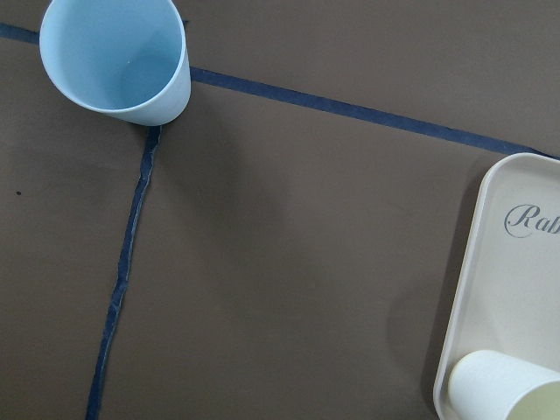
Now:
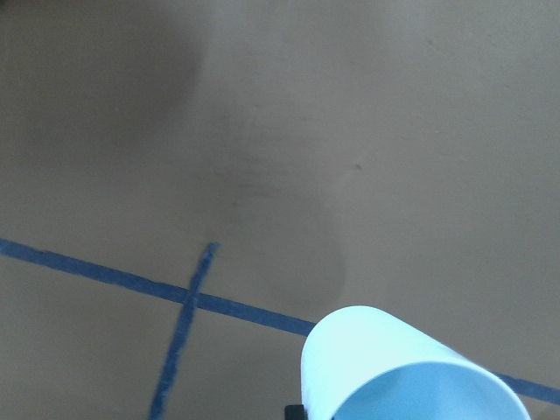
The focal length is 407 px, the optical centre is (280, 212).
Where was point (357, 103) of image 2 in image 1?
out of view
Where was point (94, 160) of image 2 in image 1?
out of view
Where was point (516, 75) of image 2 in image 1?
out of view
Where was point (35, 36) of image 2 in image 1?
out of view
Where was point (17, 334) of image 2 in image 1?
[18, 100]
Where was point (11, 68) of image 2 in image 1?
out of view
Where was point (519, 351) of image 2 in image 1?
[448, 104]
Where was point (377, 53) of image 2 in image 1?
out of view
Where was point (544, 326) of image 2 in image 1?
[468, 83]
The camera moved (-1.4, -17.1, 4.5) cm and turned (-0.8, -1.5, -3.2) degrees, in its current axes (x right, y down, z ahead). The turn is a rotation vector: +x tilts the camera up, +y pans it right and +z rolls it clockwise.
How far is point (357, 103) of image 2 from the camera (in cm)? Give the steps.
Match in image 1: out of view, so can't triangulate
Depth by eye ≈ 25.7 cm
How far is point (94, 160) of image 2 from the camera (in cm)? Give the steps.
Match in image 1: out of view, so can't triangulate
Depth by eye ≈ 25.1 cm
